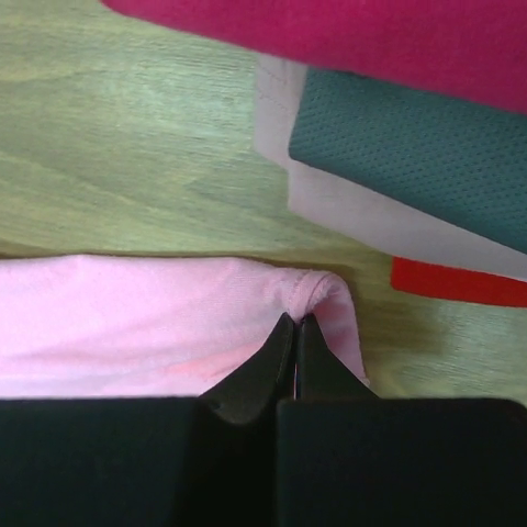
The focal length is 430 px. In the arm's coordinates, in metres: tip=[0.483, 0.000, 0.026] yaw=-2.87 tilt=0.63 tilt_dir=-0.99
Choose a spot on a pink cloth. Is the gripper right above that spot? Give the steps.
Pink cloth: pixel (69, 326)
Going straight down, the gripper lands at: (304, 314)
Offset right in the image ≈ -0.100 m
Offset up in the image ≈ -0.012 m
Image right, in the arm's axes = (cos(yaw), sin(yaw)) = (cos(-2.87), sin(-2.87)) = (-0.963, -0.268)
Image up, in the arm's axes = (-sin(yaw), cos(yaw)) = (0.268, -0.963)
Move = offset right × image right + offset up × image up = -0.100 × (-0.963, -0.268) + (-0.012) × (0.268, -0.963) = (0.093, 0.038) m
Goal = tip + move = (0.483, 0.000) + (0.093, 0.038) = (0.576, 0.038) m
Length of the move = √(0.093² + 0.038²) = 0.100 m
Lined up (within 0.02 m)? 0.100 ≥ 0.02, so no
